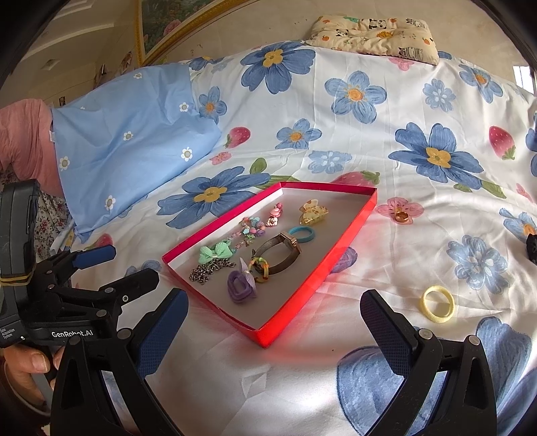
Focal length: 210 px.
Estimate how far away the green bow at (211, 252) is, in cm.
29.1
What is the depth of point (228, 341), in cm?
15.3
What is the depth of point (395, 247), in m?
0.23
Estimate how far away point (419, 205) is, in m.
0.28
